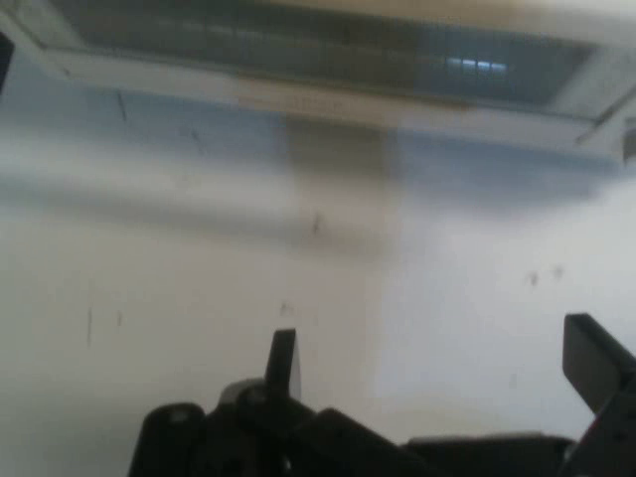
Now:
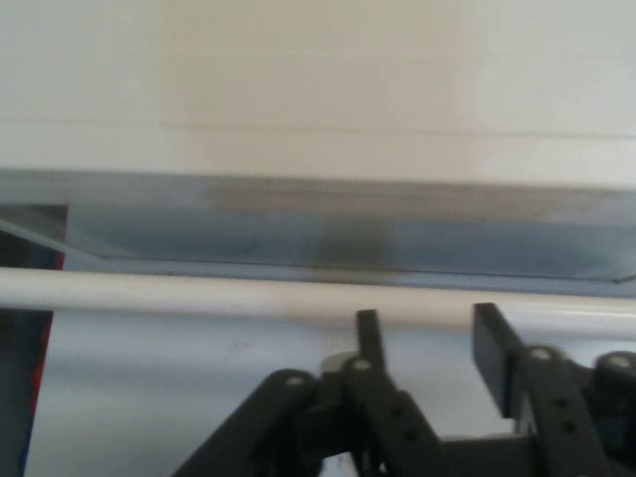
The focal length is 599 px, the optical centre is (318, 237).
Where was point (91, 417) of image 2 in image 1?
[21, 239]
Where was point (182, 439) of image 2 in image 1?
[118, 270]
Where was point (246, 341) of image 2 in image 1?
[197, 176]
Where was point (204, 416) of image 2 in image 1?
[144, 249]
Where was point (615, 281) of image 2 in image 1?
[595, 126]
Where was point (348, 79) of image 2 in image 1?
out of view
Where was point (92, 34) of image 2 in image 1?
out of view
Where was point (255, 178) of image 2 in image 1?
out of view
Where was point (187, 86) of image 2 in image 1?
out of view
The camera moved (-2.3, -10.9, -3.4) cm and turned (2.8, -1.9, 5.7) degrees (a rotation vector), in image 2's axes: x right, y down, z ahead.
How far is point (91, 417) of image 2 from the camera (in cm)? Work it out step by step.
In image 1: (21, 239)
Lens distortion: small
With the camera's turn undone = (21, 239) rotated by (-2.8, 1.9, -5.7) degrees = (48, 296)
Disparity in y = 296 − 417 = -121 px
Pixels from centre = 296 − 237 = 59 px
Depth = (focal length × move down − pixels from centre × move ahead) / disparity = (599 × (-10.9) − 59 × (-3.4)) / (-121) = (-6529.1 − (-200.6)) / (-121) = -6328.5 / (-121) = 52.3 cm
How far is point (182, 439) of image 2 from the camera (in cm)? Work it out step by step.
In image 1: (118, 270)
Lens distortion: small
With the camera's turn undone = (118, 270) rotated by (-2.8, 1.9, -5.7) degrees = (145, 318)
Disparity in y = 318 − 439 = -121 px
Pixels from centre = 318 − 237 = 81 px
Depth = (focal length × move down − pixels from centre × move ahead) / disparity = (599 × (-10.9) − 81 × (-3.4)) / (-121) = (-6529.1 − (-275.4)) / (-121) = -6253.7 / (-121) = 51.7 cm
